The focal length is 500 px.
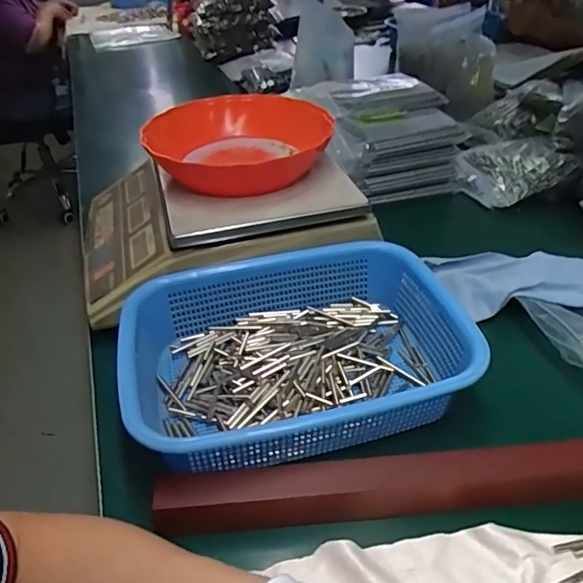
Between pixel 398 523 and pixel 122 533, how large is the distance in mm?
190

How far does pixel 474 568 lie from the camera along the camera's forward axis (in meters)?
0.333

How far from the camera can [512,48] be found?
1.251 m

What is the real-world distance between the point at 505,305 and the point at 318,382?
220mm

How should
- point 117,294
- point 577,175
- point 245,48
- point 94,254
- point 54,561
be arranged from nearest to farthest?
1. point 54,561
2. point 117,294
3. point 94,254
4. point 577,175
5. point 245,48

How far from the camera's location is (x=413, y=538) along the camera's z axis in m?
0.350

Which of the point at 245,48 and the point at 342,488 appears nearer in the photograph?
the point at 342,488

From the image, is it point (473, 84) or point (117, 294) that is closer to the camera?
point (117, 294)

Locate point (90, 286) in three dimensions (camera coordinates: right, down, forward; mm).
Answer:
(-211, -6, 527)

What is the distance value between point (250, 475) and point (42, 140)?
6.562 ft

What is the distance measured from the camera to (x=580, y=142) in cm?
70.5

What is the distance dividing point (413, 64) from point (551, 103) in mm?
265

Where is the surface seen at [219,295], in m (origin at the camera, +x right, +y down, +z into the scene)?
(-0.072, 0.004, 0.502)

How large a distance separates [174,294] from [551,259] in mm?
431

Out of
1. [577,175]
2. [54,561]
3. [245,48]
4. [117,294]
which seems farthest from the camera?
[245,48]

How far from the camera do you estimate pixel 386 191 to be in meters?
0.716

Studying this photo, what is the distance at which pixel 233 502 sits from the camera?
1.102ft

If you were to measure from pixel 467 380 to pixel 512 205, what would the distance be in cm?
41.7

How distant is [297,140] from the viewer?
0.609m

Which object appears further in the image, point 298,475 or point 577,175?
point 577,175

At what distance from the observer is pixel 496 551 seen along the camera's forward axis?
33.9 centimetres

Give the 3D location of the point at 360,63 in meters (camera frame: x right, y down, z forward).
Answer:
(0.197, -0.654, 1.438)

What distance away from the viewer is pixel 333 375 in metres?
0.455
